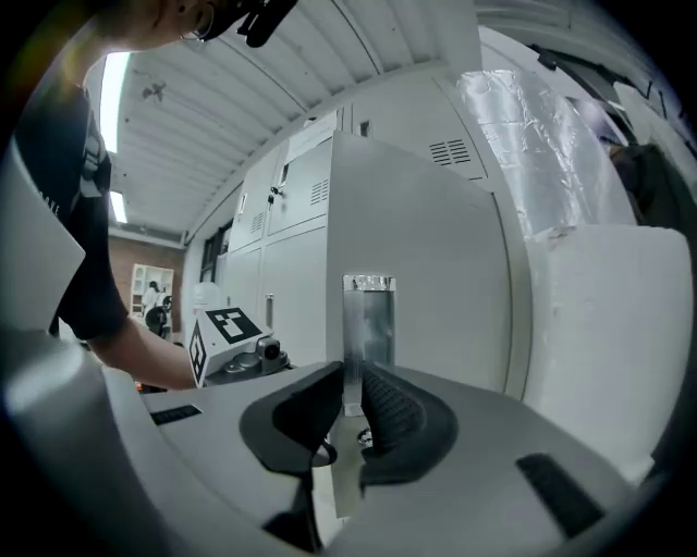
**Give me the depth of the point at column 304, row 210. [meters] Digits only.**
0.392

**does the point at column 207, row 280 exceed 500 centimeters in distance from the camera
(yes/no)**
No

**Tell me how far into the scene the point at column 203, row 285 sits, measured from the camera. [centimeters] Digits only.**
125.6

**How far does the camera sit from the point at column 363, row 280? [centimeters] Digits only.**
11.5

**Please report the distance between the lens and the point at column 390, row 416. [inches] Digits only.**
2.7

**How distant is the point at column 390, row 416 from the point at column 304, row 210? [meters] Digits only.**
0.432

